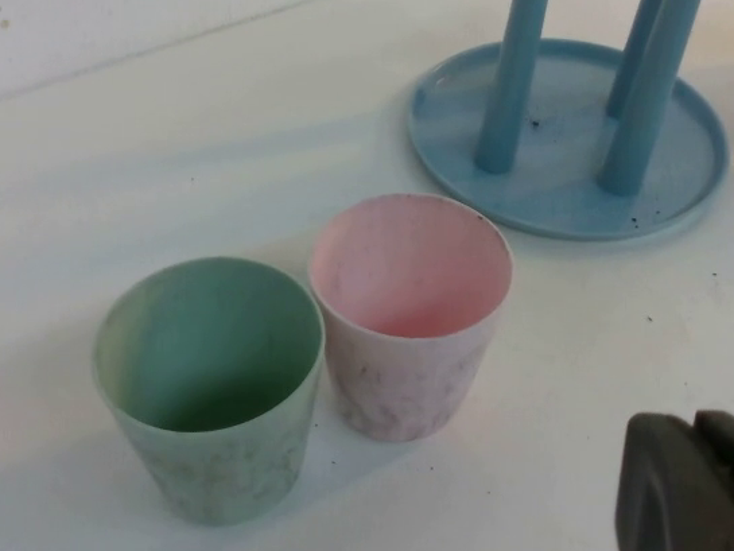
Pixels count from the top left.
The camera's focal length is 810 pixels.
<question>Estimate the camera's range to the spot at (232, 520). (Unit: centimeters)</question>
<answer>approximately 32.0 centimeters</answer>
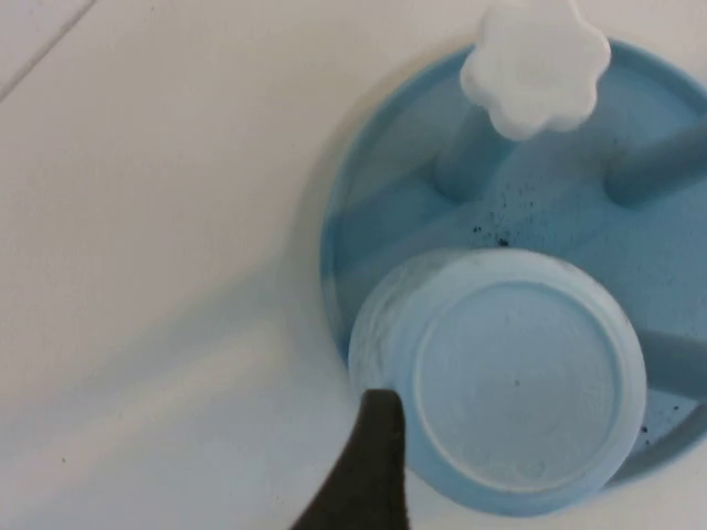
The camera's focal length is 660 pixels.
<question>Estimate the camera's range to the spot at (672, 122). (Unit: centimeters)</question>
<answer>approximately 28.9 centimeters</answer>
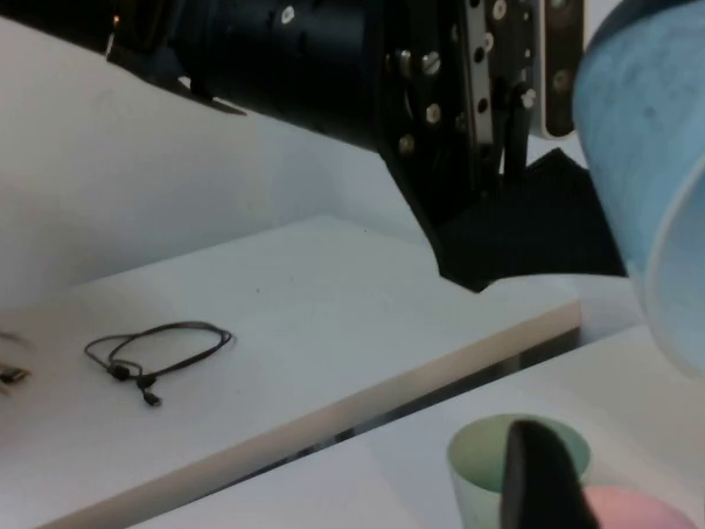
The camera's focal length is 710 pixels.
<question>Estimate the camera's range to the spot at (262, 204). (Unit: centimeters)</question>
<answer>approximately 128.7 centimeters</answer>
